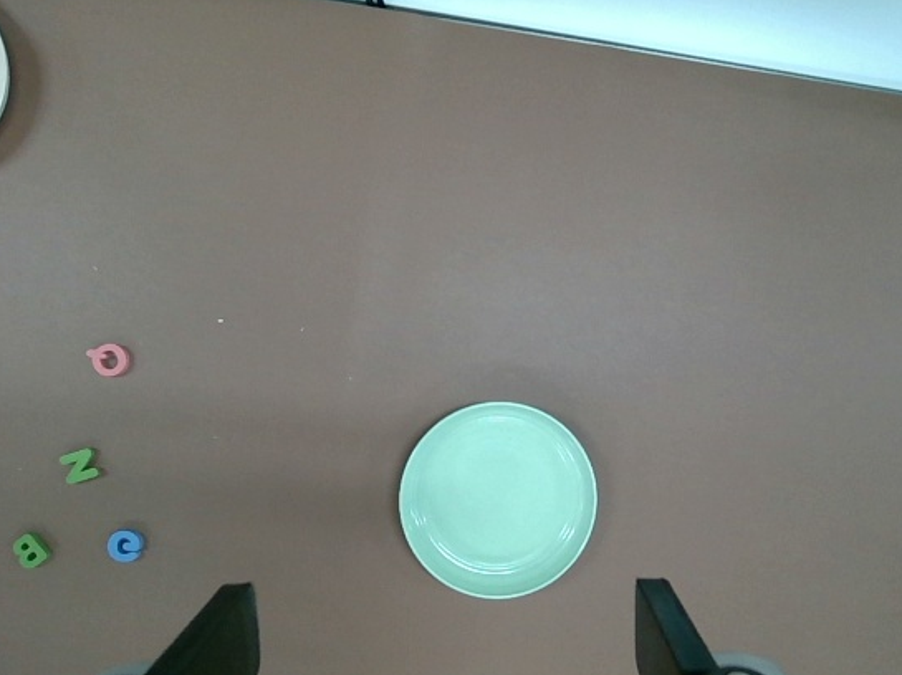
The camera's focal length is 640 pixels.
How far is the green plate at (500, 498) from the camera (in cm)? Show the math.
Real size ≈ 20.3 cm
Opposite edges: (398, 501), (598, 501)
Apparent size = 598 − 398 = 200 px
Depth = focal length × real size / apparent size = 640 × 20.3 / 200 = 65.0 cm
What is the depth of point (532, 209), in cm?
66.4
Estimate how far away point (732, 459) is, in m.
0.680
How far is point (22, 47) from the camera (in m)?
0.630
